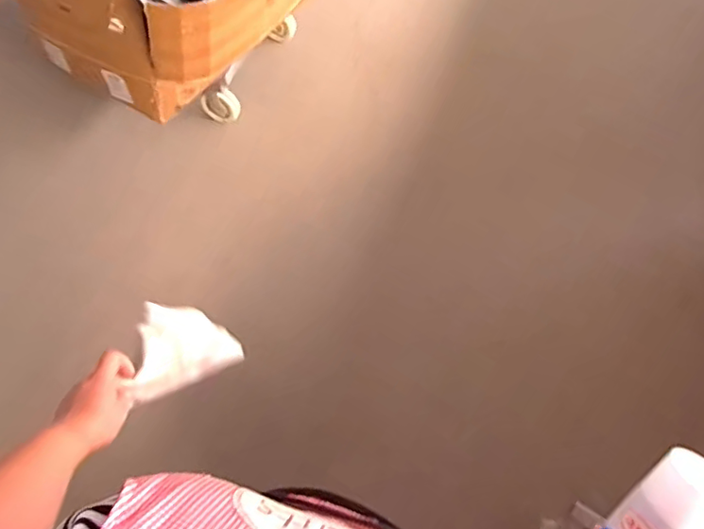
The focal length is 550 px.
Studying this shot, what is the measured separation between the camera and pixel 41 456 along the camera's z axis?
1.834 feet

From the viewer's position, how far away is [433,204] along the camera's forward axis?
221.5cm

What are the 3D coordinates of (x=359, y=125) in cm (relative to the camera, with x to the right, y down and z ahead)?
(2.8, -51.7, 203.8)

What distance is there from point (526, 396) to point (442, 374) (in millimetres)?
339

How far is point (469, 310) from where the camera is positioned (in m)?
2.246

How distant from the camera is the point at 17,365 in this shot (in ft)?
6.200

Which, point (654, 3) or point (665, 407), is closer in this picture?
point (665, 407)

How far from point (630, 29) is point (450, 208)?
43.33 inches

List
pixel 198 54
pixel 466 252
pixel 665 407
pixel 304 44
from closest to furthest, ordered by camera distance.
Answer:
pixel 198 54 < pixel 665 407 < pixel 304 44 < pixel 466 252

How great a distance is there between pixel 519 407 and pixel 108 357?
1775 millimetres

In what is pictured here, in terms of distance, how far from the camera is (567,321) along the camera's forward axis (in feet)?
6.879

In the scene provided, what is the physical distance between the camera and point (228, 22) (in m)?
1.528

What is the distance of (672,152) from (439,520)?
1.613m

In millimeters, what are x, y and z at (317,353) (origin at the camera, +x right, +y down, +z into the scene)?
(-141, 368, 2274)

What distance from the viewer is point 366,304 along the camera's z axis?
229.4 centimetres

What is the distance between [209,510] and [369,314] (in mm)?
1954

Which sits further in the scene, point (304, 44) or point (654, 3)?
point (654, 3)

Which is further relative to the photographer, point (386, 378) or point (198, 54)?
point (386, 378)

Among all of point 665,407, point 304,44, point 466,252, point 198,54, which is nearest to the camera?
point 198,54

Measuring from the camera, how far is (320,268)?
2.250m

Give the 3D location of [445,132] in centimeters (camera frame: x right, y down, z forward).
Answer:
(36.2, -50.8, 211.9)

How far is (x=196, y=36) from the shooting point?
57.60 inches

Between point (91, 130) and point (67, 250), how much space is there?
424 millimetres
